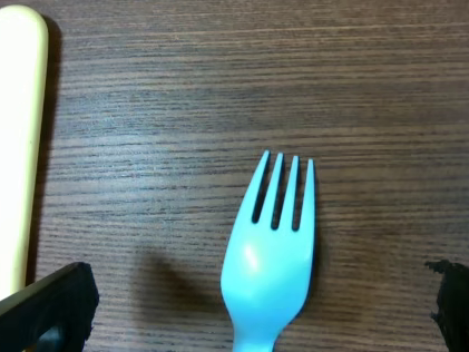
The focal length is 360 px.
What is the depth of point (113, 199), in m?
0.12
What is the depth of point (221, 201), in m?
0.12
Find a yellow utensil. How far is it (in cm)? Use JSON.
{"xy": [15, 36], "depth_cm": 12.3}
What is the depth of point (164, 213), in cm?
11.9
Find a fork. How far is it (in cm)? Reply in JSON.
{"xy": [270, 253], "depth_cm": 11.0}
